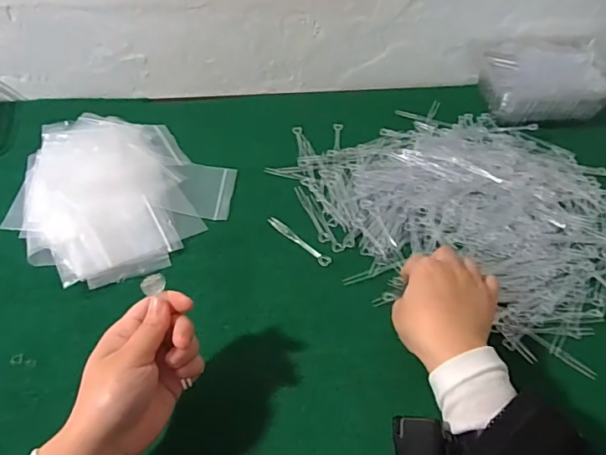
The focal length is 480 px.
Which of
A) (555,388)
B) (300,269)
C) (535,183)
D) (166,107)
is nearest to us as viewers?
(555,388)

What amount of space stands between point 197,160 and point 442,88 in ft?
1.188

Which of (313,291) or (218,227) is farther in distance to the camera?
(218,227)

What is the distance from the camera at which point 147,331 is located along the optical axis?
0.334 m

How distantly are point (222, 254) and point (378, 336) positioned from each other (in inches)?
7.13

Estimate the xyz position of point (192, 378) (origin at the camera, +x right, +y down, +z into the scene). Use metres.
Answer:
(-0.086, 0.117, 0.362)

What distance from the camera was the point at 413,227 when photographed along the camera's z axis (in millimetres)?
524

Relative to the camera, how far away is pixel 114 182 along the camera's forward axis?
20.64 inches

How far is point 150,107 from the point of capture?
2.167 ft

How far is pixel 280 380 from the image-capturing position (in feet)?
1.328

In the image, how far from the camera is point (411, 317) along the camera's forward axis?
38.3cm

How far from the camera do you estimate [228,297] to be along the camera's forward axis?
18.25 inches

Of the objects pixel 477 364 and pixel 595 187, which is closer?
pixel 477 364

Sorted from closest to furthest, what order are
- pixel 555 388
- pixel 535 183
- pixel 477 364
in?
pixel 477 364 → pixel 555 388 → pixel 535 183

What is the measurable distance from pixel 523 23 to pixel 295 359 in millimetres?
541

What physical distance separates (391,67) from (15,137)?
19.49 inches

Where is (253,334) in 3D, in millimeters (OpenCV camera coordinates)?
(-46, 99, 436)

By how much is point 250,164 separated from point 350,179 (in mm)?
120

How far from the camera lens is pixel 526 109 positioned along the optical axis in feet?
2.042

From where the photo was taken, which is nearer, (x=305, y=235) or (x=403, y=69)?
(x=305, y=235)

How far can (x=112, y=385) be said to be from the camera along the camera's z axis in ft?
0.999

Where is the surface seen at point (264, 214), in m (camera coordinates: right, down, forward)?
(-0.043, -0.012, 0.537)

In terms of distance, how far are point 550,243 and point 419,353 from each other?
0.758 ft
